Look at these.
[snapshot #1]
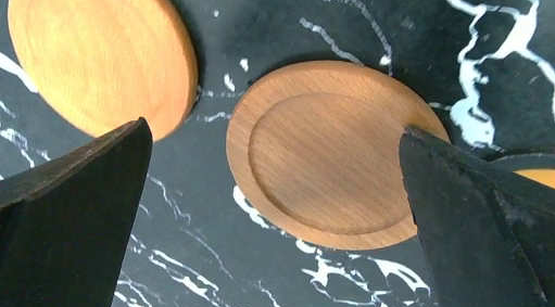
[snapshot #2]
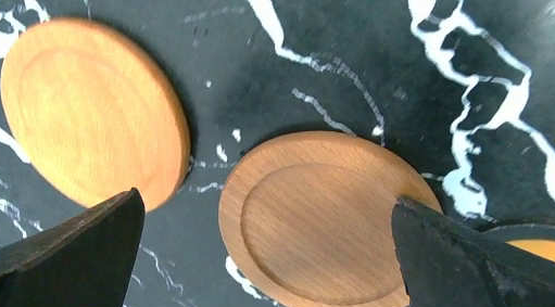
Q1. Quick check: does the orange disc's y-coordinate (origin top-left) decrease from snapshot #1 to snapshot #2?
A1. no

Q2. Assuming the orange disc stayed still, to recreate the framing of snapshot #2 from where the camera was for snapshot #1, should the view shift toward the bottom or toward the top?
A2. toward the top

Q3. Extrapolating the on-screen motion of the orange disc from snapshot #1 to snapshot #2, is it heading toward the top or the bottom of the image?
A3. the bottom

